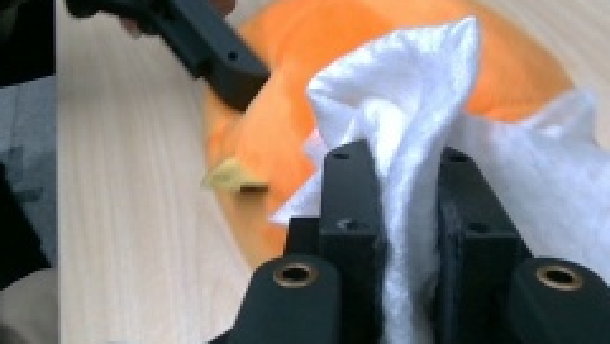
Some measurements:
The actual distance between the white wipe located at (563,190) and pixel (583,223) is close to 8mm.
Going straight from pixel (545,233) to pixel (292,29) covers 95mm.
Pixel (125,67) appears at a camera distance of 354mm.
